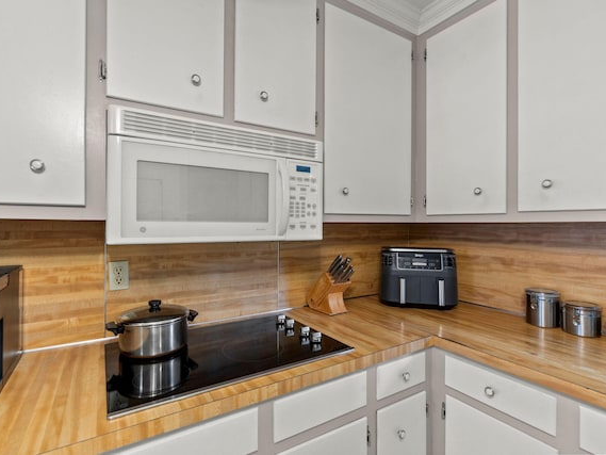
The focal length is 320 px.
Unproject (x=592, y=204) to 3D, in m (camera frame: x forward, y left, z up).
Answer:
(1.14, -0.98, 0.08)

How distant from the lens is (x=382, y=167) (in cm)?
158

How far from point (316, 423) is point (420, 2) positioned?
1.89 meters

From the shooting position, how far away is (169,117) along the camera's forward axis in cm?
102

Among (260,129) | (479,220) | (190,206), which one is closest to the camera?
(190,206)

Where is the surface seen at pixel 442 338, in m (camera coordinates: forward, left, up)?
(1.29, -0.54, -0.43)

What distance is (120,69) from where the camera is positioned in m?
0.96

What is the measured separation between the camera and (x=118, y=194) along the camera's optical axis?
92 cm

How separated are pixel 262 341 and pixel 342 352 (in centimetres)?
31

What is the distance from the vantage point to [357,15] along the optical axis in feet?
4.92

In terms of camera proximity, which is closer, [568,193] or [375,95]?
[568,193]

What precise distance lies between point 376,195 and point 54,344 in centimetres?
142

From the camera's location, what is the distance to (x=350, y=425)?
1098 mm

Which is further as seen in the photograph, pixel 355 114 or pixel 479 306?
pixel 479 306

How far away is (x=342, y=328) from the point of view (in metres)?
1.37

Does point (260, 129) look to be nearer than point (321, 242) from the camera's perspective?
Yes

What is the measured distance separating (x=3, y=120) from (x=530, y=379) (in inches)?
66.5

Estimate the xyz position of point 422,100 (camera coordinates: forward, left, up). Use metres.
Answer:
(1.67, -0.60, 0.64)

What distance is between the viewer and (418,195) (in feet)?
5.55

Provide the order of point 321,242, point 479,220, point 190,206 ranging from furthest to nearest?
point 321,242 → point 479,220 → point 190,206

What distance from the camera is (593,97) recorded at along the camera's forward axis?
3.71 ft

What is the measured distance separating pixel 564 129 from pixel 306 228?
998mm

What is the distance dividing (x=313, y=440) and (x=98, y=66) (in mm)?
1304
